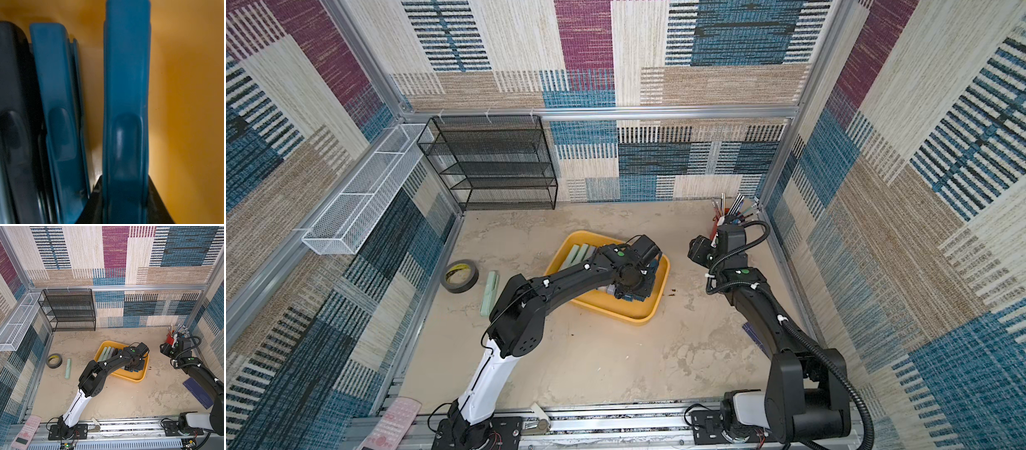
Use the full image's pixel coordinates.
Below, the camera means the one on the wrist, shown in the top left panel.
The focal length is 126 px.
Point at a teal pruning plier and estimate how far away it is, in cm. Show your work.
Pixel: (125, 97)
Edge pixels: (104, 111), (147, 112)
Size in pixels = √((147 - 104)² + (112 - 111)²) = 43 px
True size ≈ 2.2 cm
Depth = focal length · true size / size in pixels = 126 · 2.2 / 43 = 6.4 cm
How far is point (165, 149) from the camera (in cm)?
13.3
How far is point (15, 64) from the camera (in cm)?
7.5
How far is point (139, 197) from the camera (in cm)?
6.6
